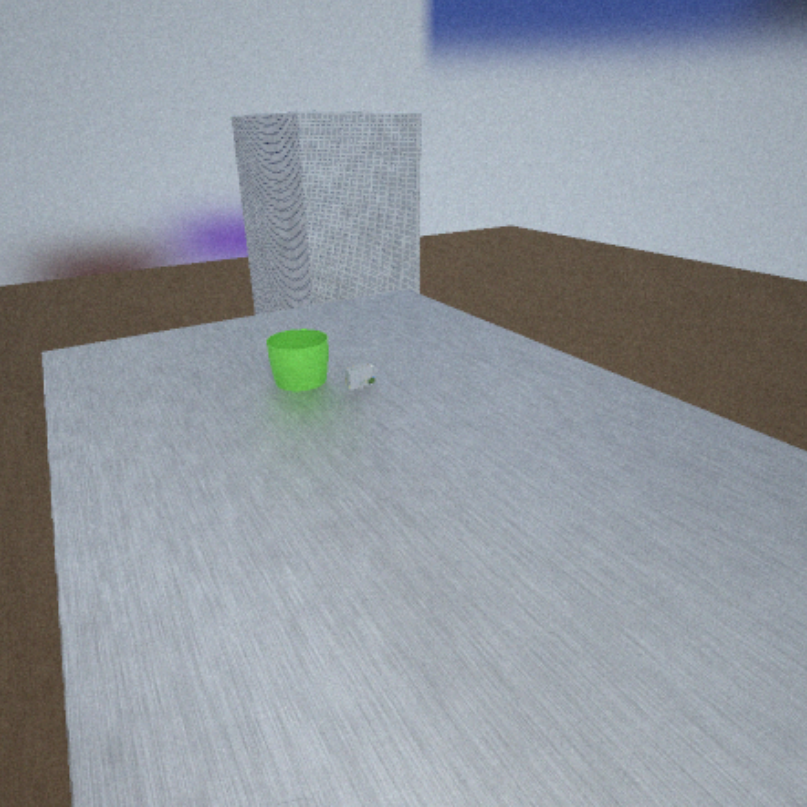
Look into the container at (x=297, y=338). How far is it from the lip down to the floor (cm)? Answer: 8.3
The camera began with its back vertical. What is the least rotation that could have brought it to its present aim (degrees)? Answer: 27
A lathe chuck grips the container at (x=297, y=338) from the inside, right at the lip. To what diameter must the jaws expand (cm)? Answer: 11.1
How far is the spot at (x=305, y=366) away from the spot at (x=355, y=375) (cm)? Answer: 9.2
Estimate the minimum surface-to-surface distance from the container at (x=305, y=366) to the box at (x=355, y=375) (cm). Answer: 4.0
